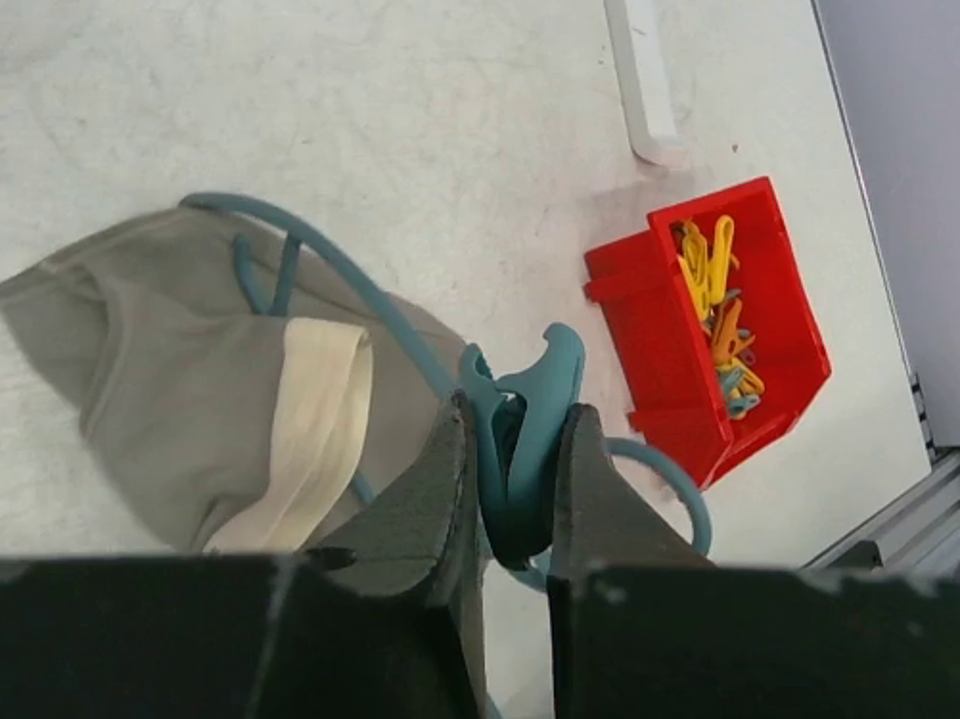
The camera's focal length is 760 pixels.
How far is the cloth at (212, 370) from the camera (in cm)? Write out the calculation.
Physical span ≈ 13.1 cm
Edges: (97, 457), (336, 277)
Span in pixels = √((336 - 97)² + (457 - 277)²) = 299 px
Distance = focal length × physical span / span in pixels = 760 × 13.1 / 299 = 33.3 cm
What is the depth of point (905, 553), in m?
0.67
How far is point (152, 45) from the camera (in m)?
0.35
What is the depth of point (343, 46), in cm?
40.9
